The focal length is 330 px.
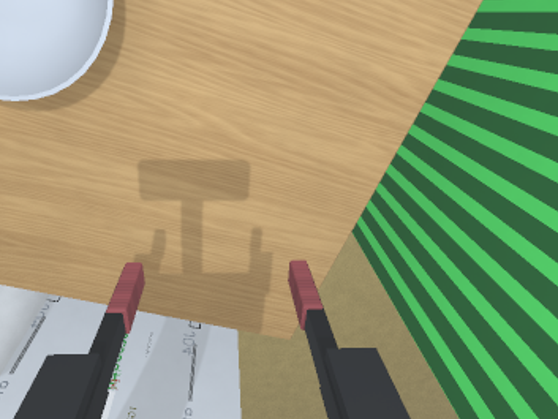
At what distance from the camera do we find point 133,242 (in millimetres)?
308

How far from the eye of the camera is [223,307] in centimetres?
36.9

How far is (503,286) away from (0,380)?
0.651 metres

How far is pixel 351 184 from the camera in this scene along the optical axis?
1.014 ft

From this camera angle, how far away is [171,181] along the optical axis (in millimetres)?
280

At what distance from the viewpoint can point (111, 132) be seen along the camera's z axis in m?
0.250

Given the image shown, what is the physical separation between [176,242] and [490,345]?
363 mm

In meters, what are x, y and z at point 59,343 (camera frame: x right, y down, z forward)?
(-0.352, 0.215, 0.504)

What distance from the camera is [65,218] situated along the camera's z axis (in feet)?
0.931

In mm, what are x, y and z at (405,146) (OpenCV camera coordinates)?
(221, -116, 635)

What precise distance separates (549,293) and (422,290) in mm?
164

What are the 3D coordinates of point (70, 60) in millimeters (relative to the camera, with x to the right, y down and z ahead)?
(-140, -100, 201)

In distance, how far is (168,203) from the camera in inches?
11.47

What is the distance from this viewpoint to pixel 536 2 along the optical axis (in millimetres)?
455

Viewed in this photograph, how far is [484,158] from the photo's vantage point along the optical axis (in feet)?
1.562
